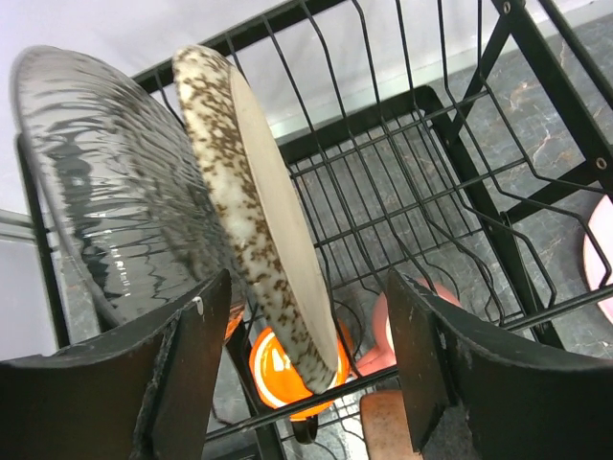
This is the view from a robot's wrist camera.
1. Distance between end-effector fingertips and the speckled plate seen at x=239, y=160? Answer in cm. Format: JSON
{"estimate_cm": 5.2}
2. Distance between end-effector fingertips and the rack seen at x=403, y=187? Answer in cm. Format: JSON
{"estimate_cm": 30.7}
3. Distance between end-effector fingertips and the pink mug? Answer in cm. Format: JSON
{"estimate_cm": 22.1}
